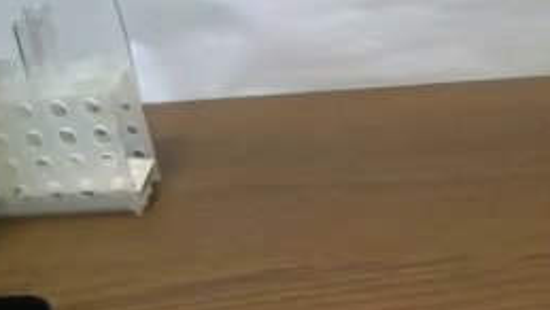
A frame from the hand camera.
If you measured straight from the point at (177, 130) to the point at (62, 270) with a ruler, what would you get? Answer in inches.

About 8 inches.

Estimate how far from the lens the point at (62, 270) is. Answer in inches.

About 18 inches.

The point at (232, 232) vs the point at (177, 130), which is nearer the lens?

The point at (232, 232).

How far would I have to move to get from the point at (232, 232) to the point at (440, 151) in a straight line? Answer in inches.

About 7 inches.

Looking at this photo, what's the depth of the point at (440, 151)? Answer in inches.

About 20 inches.

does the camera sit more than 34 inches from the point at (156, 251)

No.

